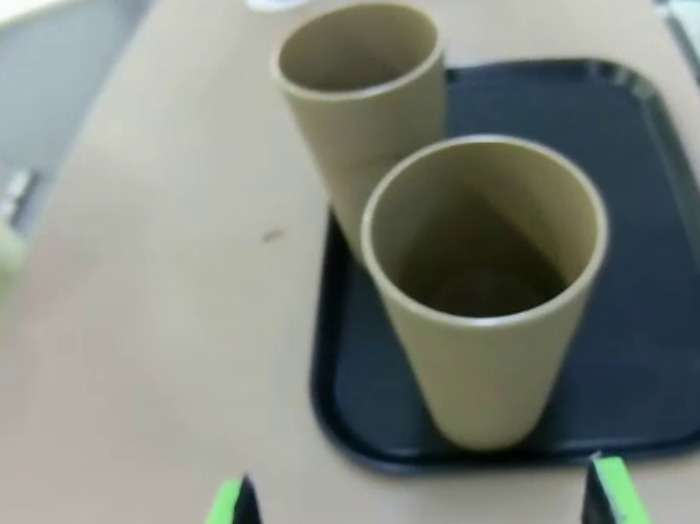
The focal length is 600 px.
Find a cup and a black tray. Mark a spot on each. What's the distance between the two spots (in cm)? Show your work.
Cup: at (487, 228), depth ≈ 26.8 cm
Black tray: at (654, 382), depth ≈ 31.5 cm
Gap in the image plane ≈ 13.7 cm
Depth gap = 31.5 − 26.8 = 4.7 cm
Straight-line distance = √(gap in the image plane² + depth gap²) = √(13.7² + 4.7²) = 14.5 cm
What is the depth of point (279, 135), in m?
0.49
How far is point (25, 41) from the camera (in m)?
0.94
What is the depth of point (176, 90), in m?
0.56
